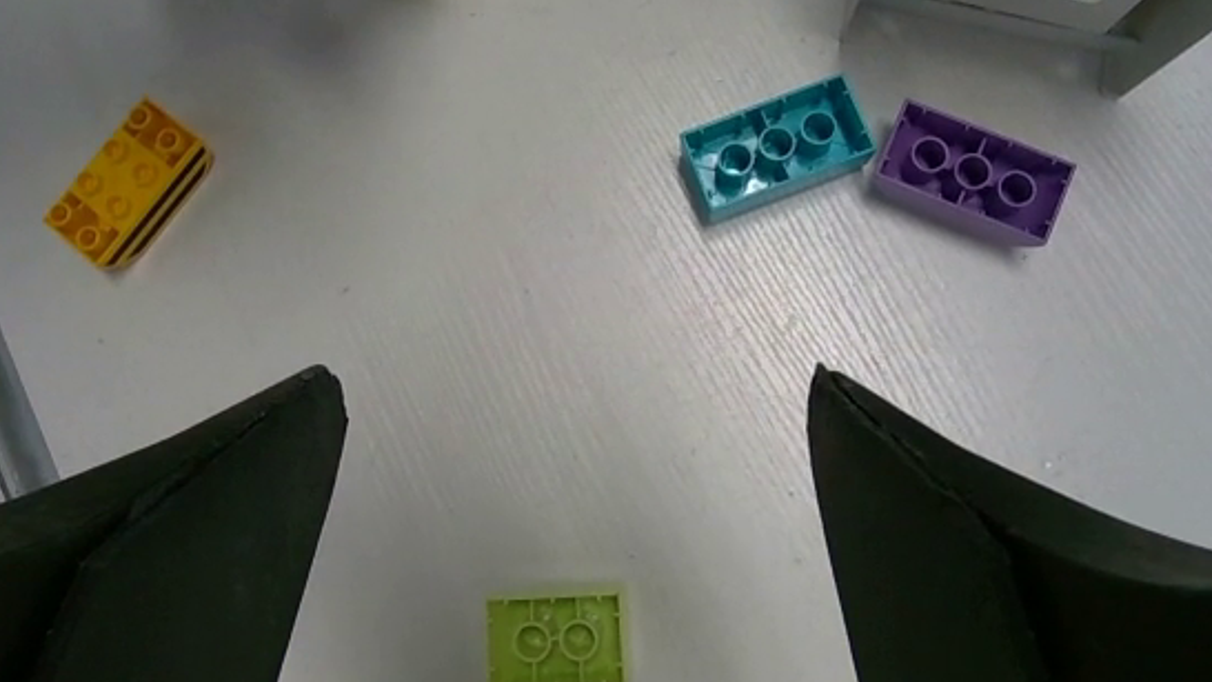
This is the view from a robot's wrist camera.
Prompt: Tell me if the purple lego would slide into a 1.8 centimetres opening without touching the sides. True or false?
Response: False

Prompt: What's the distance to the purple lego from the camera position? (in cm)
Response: 30.9

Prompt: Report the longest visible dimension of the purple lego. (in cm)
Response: 6.4

